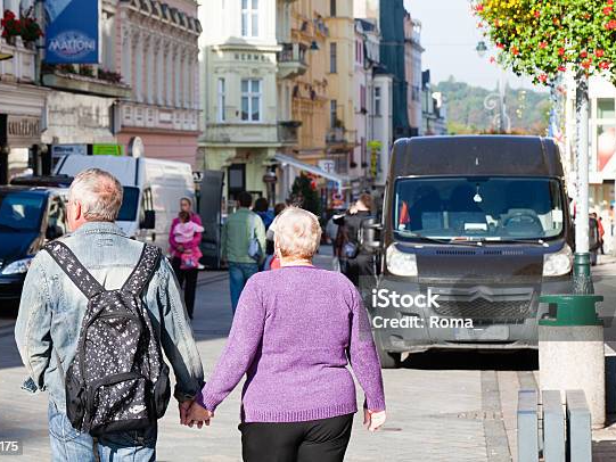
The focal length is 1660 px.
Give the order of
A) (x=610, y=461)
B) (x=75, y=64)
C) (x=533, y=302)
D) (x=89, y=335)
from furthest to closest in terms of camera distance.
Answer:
(x=75, y=64)
(x=533, y=302)
(x=610, y=461)
(x=89, y=335)

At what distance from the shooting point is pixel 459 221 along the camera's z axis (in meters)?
16.3

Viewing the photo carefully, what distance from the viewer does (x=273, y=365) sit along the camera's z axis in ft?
21.1

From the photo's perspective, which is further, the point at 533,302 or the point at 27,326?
the point at 533,302

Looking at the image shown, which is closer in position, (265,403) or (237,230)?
(265,403)

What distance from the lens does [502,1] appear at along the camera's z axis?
785 inches

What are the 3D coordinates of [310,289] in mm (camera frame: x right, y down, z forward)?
(9, 229, 6489)

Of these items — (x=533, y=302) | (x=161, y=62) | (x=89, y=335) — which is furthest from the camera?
(x=161, y=62)

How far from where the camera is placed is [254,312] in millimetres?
6428

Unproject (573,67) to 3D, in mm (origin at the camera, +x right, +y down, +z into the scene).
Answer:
(3245, -1999, 20352)

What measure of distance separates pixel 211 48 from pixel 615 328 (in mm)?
50666

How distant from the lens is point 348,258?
2116 centimetres

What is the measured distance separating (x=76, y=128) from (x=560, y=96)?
112ft

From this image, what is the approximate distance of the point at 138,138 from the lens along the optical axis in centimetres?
4909

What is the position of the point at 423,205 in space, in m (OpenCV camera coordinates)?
(1.13, -0.25, 16.32)

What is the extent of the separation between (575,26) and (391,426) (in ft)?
29.3

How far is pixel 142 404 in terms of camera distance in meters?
6.03

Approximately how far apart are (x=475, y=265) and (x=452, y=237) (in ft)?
2.06

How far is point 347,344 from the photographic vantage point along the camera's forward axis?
21.5ft

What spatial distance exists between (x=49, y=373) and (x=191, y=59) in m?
56.0

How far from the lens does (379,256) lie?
53.7 ft

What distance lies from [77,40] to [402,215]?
22870 mm

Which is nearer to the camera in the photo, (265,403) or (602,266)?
(265,403)
